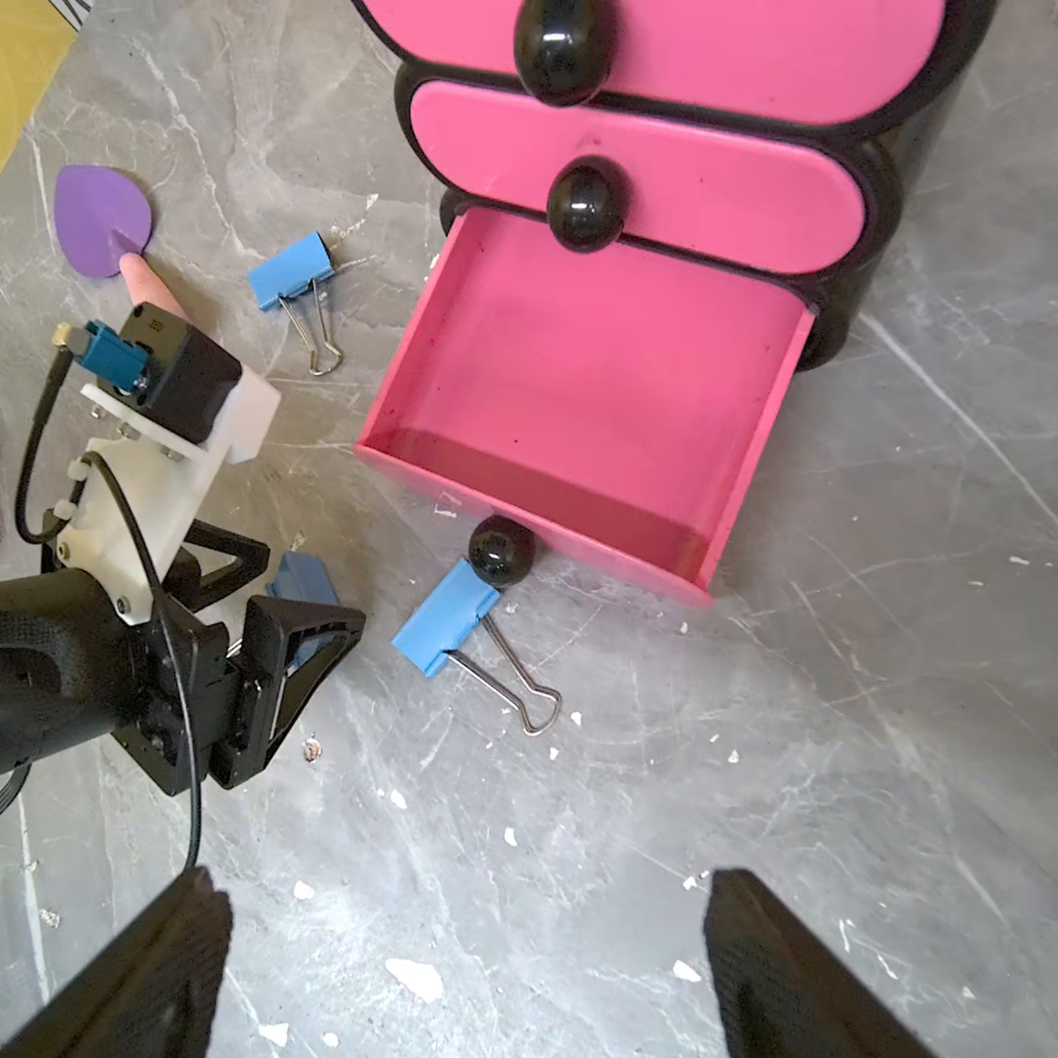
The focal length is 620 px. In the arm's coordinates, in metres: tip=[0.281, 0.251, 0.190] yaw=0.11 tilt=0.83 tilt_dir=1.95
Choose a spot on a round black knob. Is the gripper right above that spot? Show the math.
Round black knob: pixel (501, 549)
Spot straight below the gripper: (582, 822)
Gap right in the image ≈ -0.025 m
Gap up in the image ≈ 0.105 m
Image right, in the arm's axes = (cos(yaw), sin(yaw)) = (cos(0.11), sin(0.11)) = (0.994, 0.110)
Image up, in the arm's axes = (-sin(yaw), cos(yaw)) = (-0.110, 0.994)
Move = gap right × image right + gap up × image up = -0.025 × (0.994, 0.110) + 0.105 × (-0.110, 0.994) = (-0.036, 0.102) m
Target = tip + move = (0.281, 0.251) + (-0.036, 0.102) = (0.245, 0.353) m
Distance to move = √((-0.036)² + 0.102²) = 0.108 m
Lined up (within 0.02 m)? 0.108 ≥ 0.02, so no
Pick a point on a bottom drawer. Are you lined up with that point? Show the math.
Bottom drawer: pixel (579, 397)
Spot straight below the gripper: (582, 822)
Gap right in the image ≈ 0.011 m
Gap up in the image ≈ 0.183 m
Image right, in the arm's axes = (cos(yaw), sin(yaw)) = (cos(0.11), sin(0.11)) = (0.994, 0.110)
Image up, in the arm's axes = (-sin(yaw), cos(yaw)) = (-0.110, 0.994)
Move = gap right × image right + gap up × image up = 0.011 × (0.994, 0.110) + 0.183 × (-0.110, 0.994) = (-0.009, 0.183) m
Target = tip + move = (0.281, 0.251) + (-0.009, 0.183) = (0.272, 0.434) m
Distance to move = √((-0.009)² + 0.183²) = 0.183 m
Lined up (within 0.02 m)? 0.183 ≥ 0.02, so no
